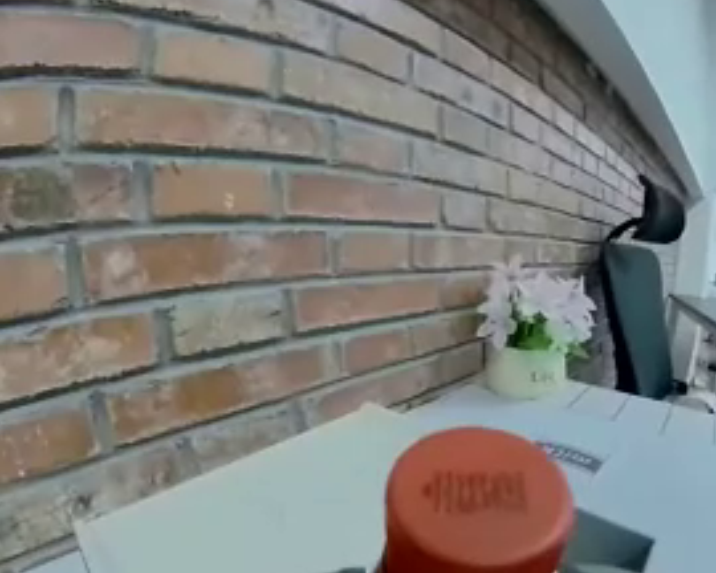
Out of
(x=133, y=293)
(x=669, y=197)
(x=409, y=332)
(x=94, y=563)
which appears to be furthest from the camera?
(x=669, y=197)

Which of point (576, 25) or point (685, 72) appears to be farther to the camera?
point (685, 72)

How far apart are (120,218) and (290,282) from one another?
6.58 inches

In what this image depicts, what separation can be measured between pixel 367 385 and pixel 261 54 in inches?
14.91

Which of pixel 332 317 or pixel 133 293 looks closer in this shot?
pixel 133 293

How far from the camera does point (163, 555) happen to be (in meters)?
0.177

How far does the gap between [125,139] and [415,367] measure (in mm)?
420

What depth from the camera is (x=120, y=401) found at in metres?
0.314

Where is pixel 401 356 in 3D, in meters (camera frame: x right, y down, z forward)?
(0.057, 0.093, 0.524)

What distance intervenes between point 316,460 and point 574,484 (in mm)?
253

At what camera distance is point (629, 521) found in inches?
9.82

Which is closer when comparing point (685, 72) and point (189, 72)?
point (189, 72)

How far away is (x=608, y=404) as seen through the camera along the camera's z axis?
49.5 cm

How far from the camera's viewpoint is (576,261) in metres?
0.906

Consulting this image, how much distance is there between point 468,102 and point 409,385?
431 millimetres

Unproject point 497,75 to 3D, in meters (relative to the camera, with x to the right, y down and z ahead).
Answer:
(0.216, -0.362, 0.629)

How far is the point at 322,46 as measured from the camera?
1.385 feet

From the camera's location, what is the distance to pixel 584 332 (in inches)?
19.30

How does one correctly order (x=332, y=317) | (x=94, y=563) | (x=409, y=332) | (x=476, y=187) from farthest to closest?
(x=476, y=187) → (x=409, y=332) → (x=332, y=317) → (x=94, y=563)

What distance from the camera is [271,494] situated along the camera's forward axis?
0.759ft

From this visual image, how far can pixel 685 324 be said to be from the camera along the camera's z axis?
6.899ft

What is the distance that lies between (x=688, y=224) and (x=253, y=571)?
3.075 metres

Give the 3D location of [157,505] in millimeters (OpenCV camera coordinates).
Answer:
(-130, 128, 220)
